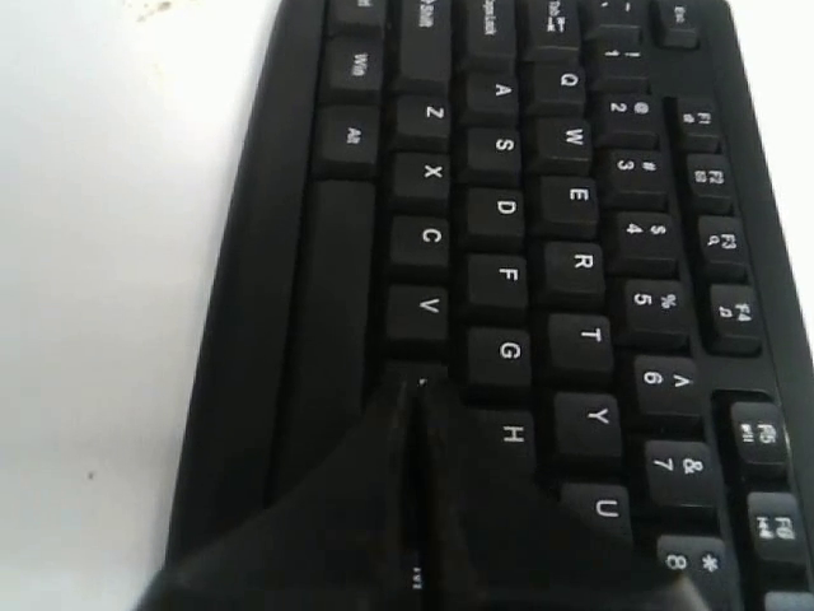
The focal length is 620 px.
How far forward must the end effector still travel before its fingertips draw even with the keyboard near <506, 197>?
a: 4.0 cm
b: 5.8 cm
b: 5.8 cm
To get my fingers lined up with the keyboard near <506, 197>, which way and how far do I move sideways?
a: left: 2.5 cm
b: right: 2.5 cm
b: right: 2.5 cm
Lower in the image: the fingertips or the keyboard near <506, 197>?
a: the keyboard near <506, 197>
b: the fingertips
b: the fingertips
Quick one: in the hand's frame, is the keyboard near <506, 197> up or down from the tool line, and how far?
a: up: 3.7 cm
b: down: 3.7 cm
a: up: 3.7 cm
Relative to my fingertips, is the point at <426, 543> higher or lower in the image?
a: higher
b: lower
b: lower
